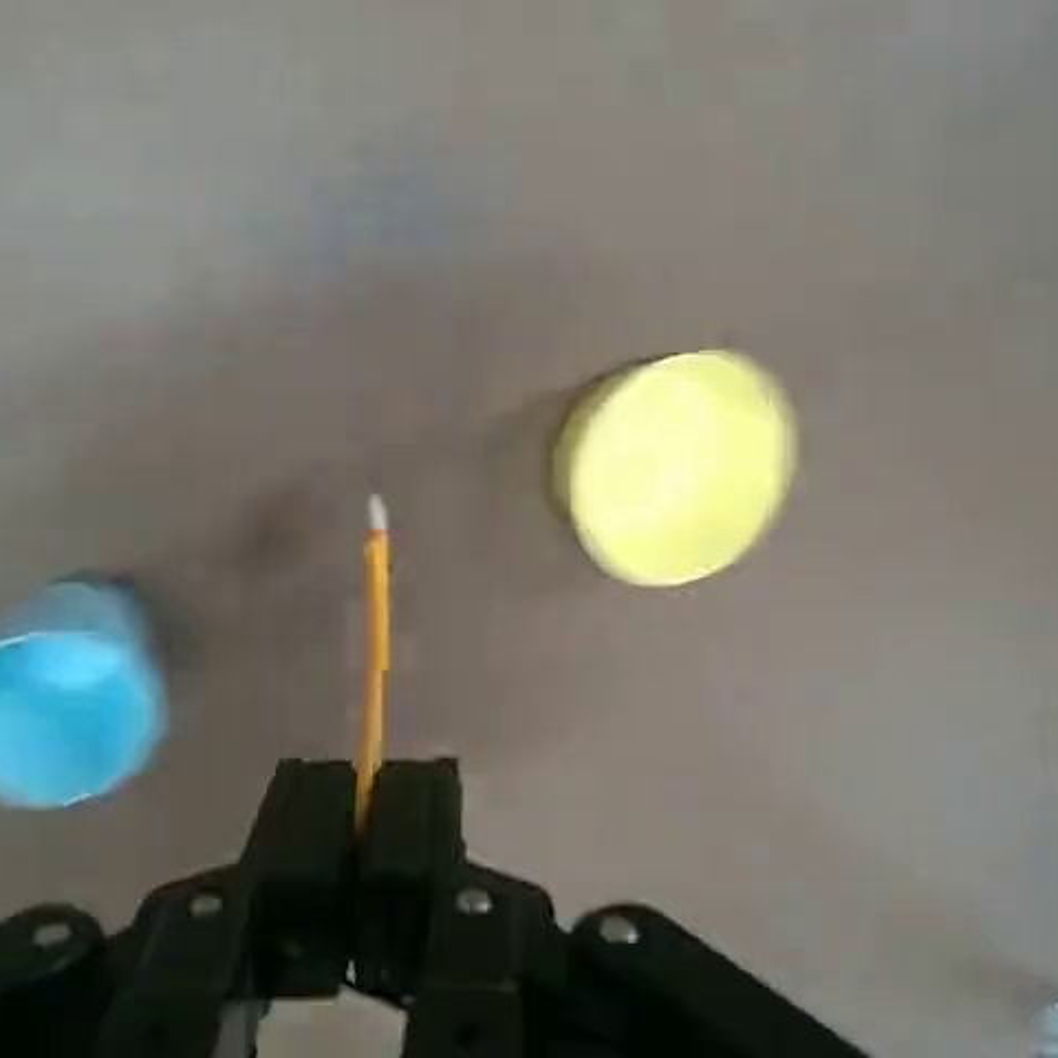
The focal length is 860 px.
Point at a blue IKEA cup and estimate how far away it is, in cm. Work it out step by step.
Pixel: (49, 717)
Opposite edges: (18, 605), (73, 802)
Span in the image = √((73 − 18)² + (802 − 605)²) = 205 px
Physical span ≈ 8.6 cm
Depth = focal length × physical span / span in the image = 860 × 8.6 / 205 = 36.1 cm
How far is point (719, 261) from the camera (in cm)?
44.2
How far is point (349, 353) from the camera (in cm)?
40.0
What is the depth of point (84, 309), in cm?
36.1
